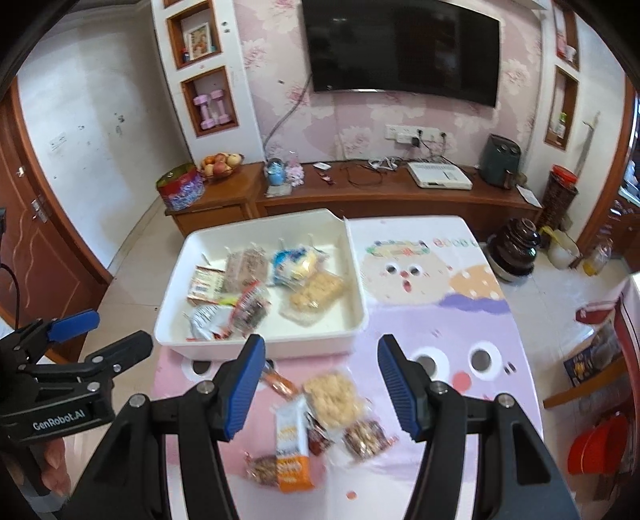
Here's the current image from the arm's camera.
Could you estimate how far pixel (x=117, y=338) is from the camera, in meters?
about 1.154 meters
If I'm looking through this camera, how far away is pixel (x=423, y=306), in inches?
about 15.2 inches
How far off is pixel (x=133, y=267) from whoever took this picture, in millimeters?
about 1577 millimeters
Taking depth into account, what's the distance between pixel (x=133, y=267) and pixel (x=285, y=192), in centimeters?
about 145.2 centimeters
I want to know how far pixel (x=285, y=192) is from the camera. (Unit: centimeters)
about 122.2 centimeters
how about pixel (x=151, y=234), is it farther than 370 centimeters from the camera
no
